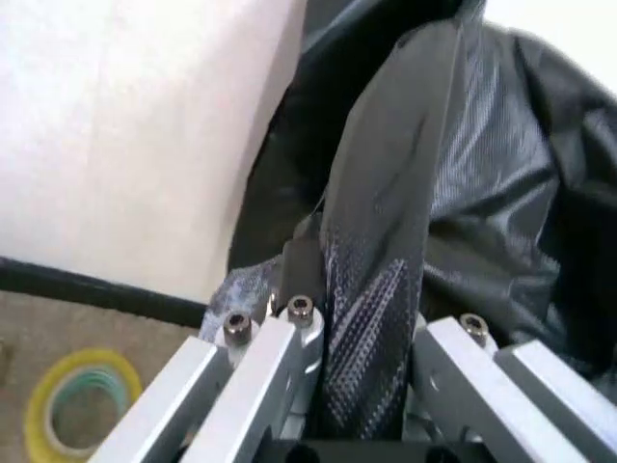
The yellow tape roll near (82, 405) lies at roughly 16.7 in from the camera.
Point (173, 230) lies at roughly 16.6 in from the camera.
Point (88, 345) lies at roughly 18.0 in from the camera.
Point (22, 157) lies at roughly 13.0 in from the camera.
Point (40, 316) lies at roughly 17.4 in from the camera.
